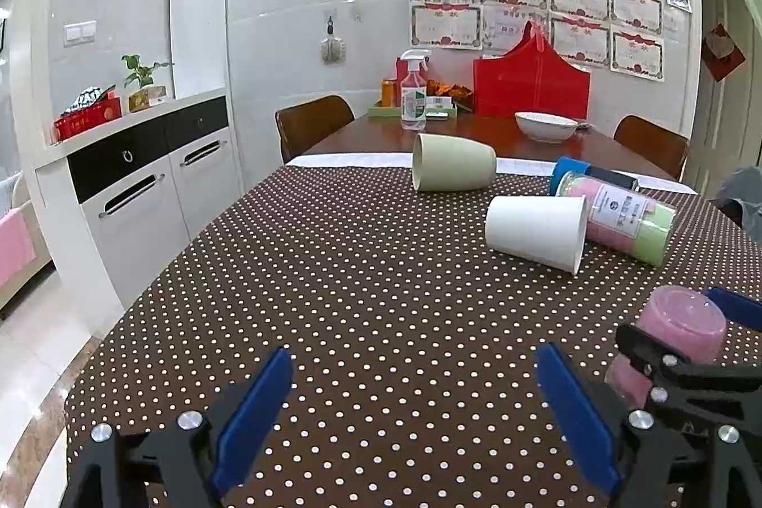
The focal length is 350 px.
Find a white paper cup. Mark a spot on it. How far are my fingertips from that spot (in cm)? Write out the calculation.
Where the fingertips would meet: at (411, 344), depth: about 13.1 cm
White paper cup: at (540, 230), depth: about 28.6 cm
Forward = object depth - fingertip depth = 28.6 - 13.1 = 15.5 cm
Right of the fingertips: about 11.1 cm
Down from the fingertips: about -5.5 cm
Straight-line distance = sqrt(forward^2 + right^2 + down^2) = sqrt(15.5^2 + 11.1^2 + (-5.5)^2) = 19.8 cm
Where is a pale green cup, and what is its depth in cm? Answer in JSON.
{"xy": [453, 162], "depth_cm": 43.8}
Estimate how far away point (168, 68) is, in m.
1.19
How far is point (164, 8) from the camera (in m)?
1.02
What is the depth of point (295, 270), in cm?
31.2
